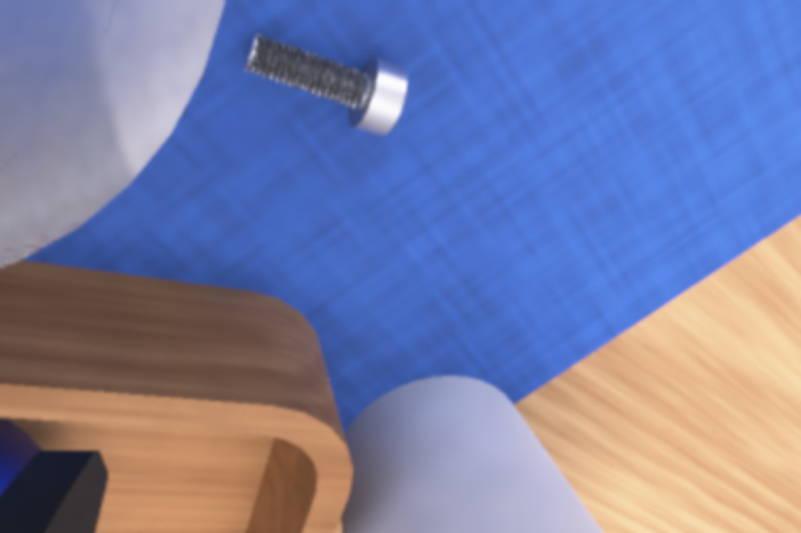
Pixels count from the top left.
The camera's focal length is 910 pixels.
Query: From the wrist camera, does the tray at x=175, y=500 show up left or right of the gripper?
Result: Left.
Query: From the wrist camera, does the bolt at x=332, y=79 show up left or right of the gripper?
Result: Left.
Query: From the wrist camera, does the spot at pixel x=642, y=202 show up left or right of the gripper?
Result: Right.
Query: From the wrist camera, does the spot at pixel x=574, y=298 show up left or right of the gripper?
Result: Right.
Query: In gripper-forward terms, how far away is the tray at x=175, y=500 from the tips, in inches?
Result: Estimated 3.1 in.
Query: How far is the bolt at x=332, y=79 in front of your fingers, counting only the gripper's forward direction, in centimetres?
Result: 9.7 cm along the approach axis.
